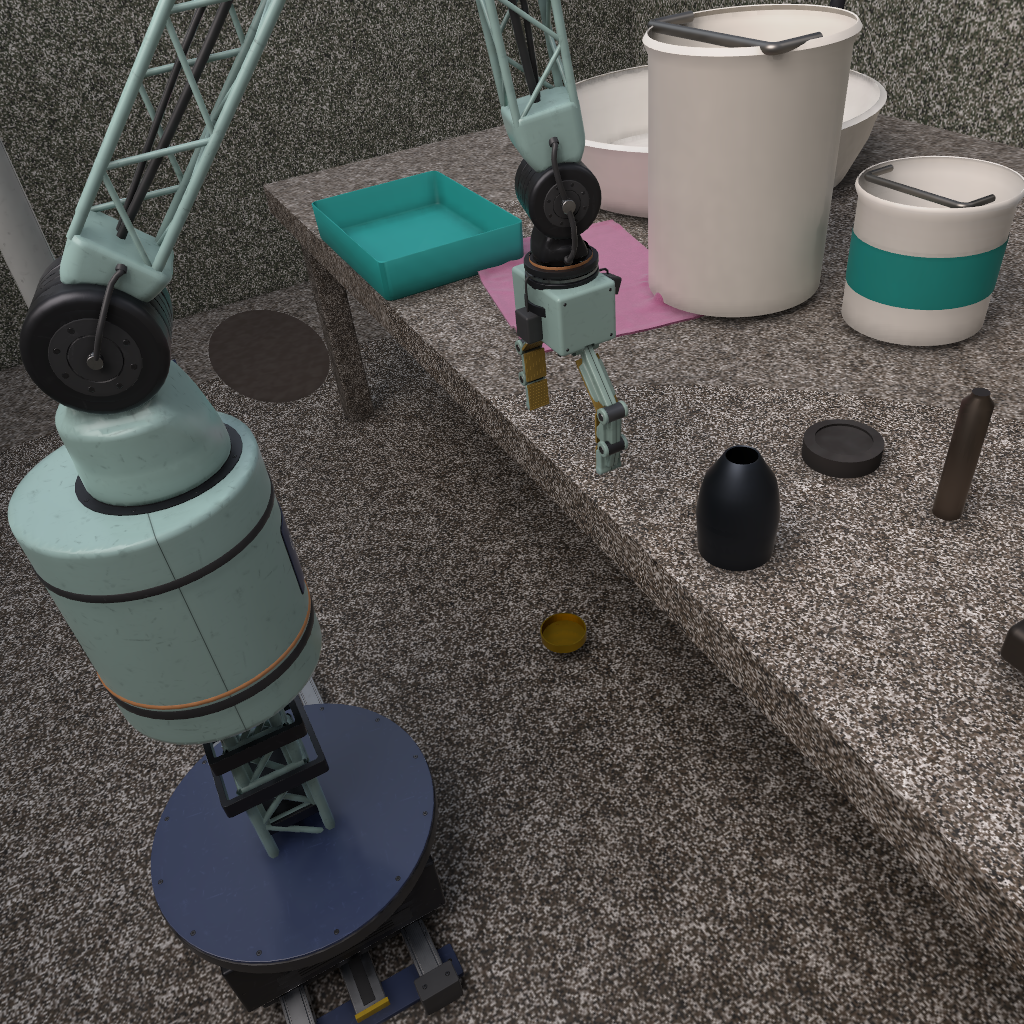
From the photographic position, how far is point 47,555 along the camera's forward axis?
92.6cm

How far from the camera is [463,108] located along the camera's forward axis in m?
3.89

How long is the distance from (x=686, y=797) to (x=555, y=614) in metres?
0.53

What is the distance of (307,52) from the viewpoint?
3.47m

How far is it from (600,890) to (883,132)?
2.10 m

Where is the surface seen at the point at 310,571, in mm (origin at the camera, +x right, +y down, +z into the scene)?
(-561, 166, 2383)

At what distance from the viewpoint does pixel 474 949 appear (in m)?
1.54

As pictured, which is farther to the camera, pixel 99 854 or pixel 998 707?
pixel 99 854

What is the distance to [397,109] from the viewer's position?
3.76 metres

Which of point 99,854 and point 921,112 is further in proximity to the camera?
point 921,112

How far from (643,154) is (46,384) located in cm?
140.7

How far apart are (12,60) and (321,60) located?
112.7 cm

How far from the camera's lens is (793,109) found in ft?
4.47

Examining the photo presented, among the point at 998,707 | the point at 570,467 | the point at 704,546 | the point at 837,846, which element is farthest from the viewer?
the point at 837,846

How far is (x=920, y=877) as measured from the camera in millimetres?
1562

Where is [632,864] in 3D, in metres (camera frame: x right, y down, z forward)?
(0.230, 0.673, 1.634)

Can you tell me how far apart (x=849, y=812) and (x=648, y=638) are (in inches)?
23.18

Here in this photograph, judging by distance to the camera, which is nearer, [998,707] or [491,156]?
[998,707]

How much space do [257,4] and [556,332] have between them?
3.06 m

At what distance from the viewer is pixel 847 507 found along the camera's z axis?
1161 millimetres

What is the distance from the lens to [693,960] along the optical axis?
1.49 metres

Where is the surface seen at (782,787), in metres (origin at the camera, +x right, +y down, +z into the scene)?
(0.547, 0.557, 1.729)

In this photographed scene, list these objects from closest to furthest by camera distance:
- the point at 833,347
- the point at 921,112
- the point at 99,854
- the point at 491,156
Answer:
1. the point at 833,347
2. the point at 99,854
3. the point at 491,156
4. the point at 921,112
